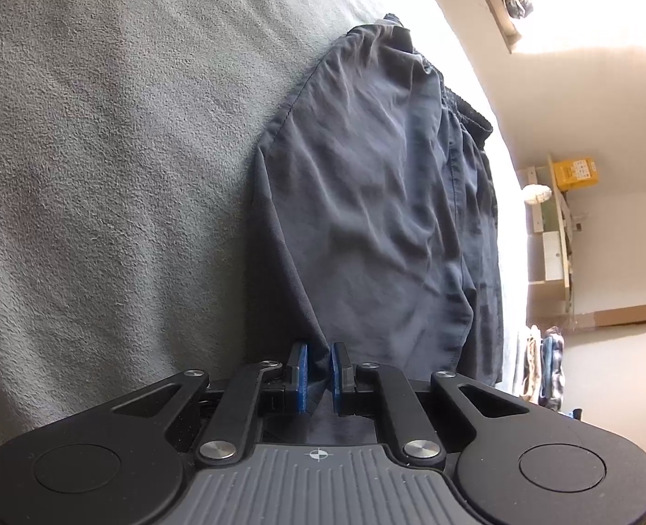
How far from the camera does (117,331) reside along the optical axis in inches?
4.39

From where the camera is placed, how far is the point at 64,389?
0.092m

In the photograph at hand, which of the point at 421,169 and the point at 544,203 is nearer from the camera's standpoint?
the point at 421,169

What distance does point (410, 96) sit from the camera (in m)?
0.362

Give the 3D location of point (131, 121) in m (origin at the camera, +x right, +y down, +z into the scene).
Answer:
(-0.082, -0.061, 0.123)

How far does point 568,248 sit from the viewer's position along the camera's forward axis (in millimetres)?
1532

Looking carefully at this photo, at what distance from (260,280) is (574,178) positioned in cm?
195.3

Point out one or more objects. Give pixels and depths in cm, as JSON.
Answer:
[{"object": "grey fleece blanket", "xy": [102, 186], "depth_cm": 11.3}]

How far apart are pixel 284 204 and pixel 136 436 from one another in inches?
5.92

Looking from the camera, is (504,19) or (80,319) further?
(504,19)

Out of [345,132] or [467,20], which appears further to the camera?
[467,20]

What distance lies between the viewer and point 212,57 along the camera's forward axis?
16.2cm

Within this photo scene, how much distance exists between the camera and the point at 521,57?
47.50 inches

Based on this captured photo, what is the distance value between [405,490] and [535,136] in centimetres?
200.6

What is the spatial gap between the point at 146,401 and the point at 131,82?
0.132 meters

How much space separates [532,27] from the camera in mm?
1202

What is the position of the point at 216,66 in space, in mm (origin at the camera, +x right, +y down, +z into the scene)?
(-59, -110, 164)

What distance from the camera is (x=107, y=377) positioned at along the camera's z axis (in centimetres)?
10.7
